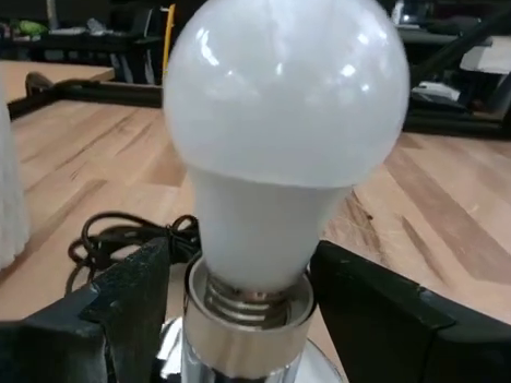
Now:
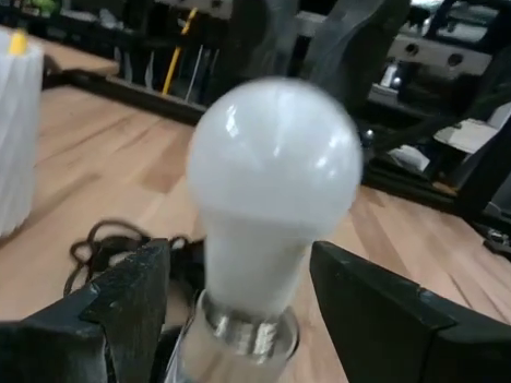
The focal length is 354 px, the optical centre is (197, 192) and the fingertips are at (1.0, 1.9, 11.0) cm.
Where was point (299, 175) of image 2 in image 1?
[317, 95]
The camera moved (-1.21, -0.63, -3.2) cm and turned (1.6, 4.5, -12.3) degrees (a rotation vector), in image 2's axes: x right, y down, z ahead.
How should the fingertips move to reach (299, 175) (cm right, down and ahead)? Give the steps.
In image 1: (317, 95)
Lens distortion: small
Corrected for the turn = (317, 95) rotated by (-1.6, -4.5, 12.3) degrees = (302, 132)
Parallax in y = 132 - 175 = -43 px
Pixels from centre = 132 - 192 = -60 px
Depth = (focal length * move down - pixels from centre * move ahead) / parallax = (354 * (-0.63) - (-60) * (-3.2)) / (-43) = (-223.02 - 192) / (-43) = -415.02 / (-43) = 9.7 cm
Right of the camera = (x - centre x) * depth / focal length = (299 - 197) * 9.7 / 354 = 2.8 cm
Down from the camera = (y - centre y) * depth / focal length = (175 - 192) * 9.7 / 354 = -0.5 cm
From the fingertips = (right, down, depth) - fingertips = (2.8, -0.5, 9.7) - (1.0, 1.9, 11.0) = (1.8, -2.4, -1.3) cm
Between the fingers? no
